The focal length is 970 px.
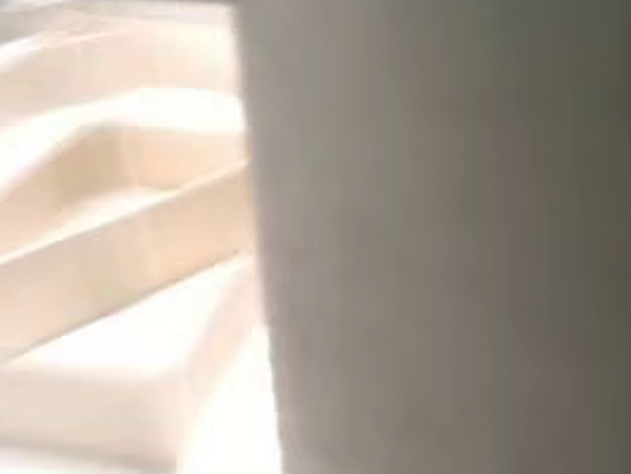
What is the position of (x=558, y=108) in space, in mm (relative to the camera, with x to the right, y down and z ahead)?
(11, -6, 41)

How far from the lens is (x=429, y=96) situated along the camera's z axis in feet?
0.15

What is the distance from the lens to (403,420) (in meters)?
0.05

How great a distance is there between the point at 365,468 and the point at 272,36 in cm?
2.4

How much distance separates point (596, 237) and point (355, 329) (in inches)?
0.59

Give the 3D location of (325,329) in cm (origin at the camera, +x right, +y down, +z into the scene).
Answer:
(0.1, 0.5, 5.4)

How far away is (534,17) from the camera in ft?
0.13

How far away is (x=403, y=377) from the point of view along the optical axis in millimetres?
50

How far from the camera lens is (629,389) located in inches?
1.72

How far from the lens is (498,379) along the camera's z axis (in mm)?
47

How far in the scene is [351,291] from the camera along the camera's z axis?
2.01 inches

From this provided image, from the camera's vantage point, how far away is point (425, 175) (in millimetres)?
46

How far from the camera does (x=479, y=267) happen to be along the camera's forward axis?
4.5cm

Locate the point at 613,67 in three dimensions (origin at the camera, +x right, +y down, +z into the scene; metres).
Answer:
(0.012, -0.007, 0.040)
